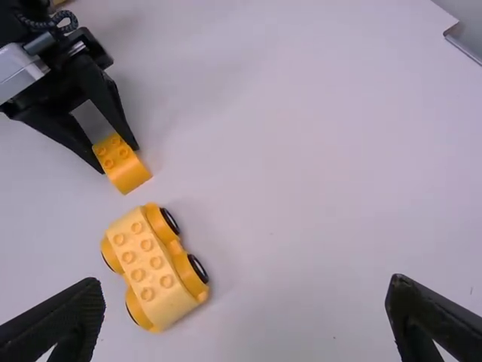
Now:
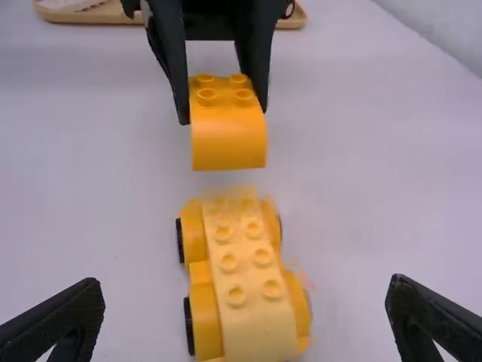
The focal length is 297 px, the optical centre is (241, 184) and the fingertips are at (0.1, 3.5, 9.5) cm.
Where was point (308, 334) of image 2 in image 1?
[204, 290]
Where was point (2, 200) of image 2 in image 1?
out of view
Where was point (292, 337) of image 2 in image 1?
[188, 300]
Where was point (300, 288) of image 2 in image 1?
[188, 264]
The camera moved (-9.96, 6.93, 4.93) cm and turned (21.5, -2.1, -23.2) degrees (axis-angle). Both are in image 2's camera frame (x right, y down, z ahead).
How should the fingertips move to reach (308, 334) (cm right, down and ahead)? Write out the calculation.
Match in image 1: (204, 290)
Lens distortion: small
Without the rotation = (204, 290) rotated by (-21.5, 2.1, 23.2) degrees = (135, 409)
Shift in x = 135 − 308 = -173 px
Pixels from centre = 135 − 241 = -106 px
Depth = (focal length × move right − pixels from centre × move ahead) ÷ shift = (297 × (-9.96) − (-106) × 4.93) ÷ (-173) = (-2958.12 − (-522.58)) ÷ (-173) = -2435.54 ÷ (-173) = 14.1 cm
Right of the camera = (x − centre x) × depth ÷ focal length = (308 − 241) × 14.1 ÷ 297 = 3.2 cm
Down from the camera = (y − centre y) × depth ÷ focal length = (334 − 184) × 14.1 ÷ 297 = 7.1 cm
From the fingertips = (right, down, depth) − fingertips = (3.2, 7.1, 14.1) − (0.1, 3.5, 9.5) = (3.1, 3.6, 4.6) cm
If I closed now, would that point be between the fingertips? no
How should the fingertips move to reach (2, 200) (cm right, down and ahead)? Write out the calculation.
Match in image 1: out of view, so can't triangulate
Depth by eye ≈ 19.3 cm
Right of the camera ≈ -15.8 cm
Down from the camera ≈ 1.1 cm
From the fingertips = (right, down, depth) − fingertips = (-15.8, 1.1, 19.3) − (0.1, 3.5, 9.5) = (-15.9, -2.4, 9.8) cm
If I closed now, would that point be between the fingertips? no
